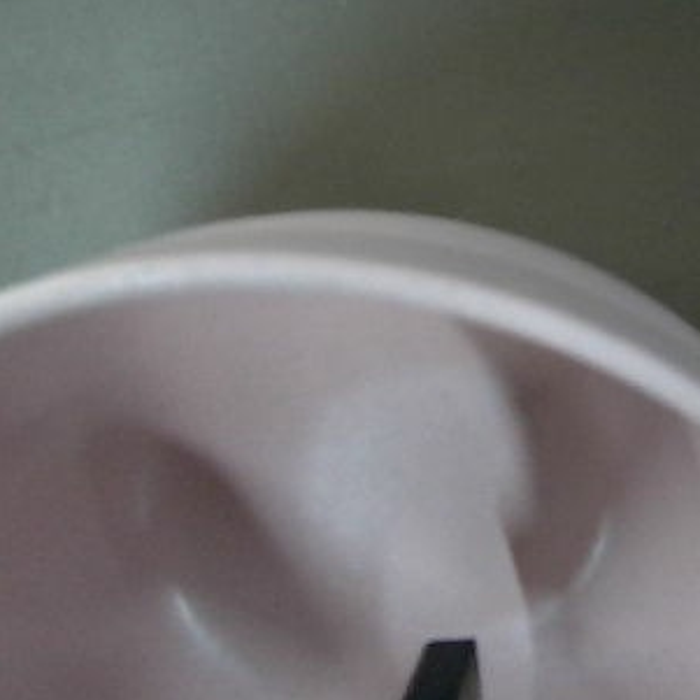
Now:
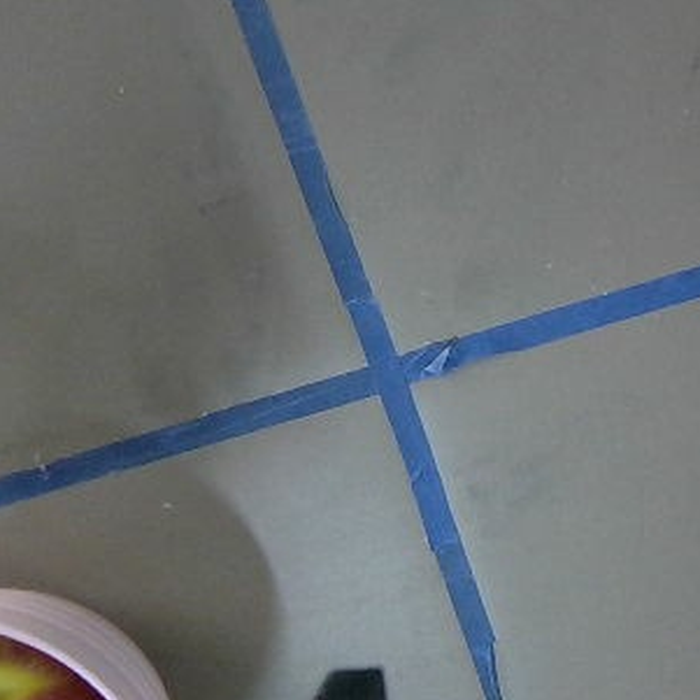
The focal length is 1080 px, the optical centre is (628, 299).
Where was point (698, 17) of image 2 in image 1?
out of view
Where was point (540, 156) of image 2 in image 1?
out of view
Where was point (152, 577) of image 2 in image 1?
out of view
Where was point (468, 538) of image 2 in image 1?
out of view
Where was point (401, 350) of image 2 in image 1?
out of view
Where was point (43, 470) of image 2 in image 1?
out of view
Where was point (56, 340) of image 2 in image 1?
out of view
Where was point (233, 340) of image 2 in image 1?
out of view
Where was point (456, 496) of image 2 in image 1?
out of view
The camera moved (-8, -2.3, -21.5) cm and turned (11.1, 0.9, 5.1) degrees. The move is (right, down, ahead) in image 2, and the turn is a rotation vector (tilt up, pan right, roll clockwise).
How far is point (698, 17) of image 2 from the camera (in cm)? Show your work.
Match in image 1: out of view, so can't triangulate
Depth ≈ 32.3 cm
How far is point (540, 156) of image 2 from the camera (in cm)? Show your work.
Match in image 1: out of view, so can't triangulate
Depth ≈ 33.1 cm
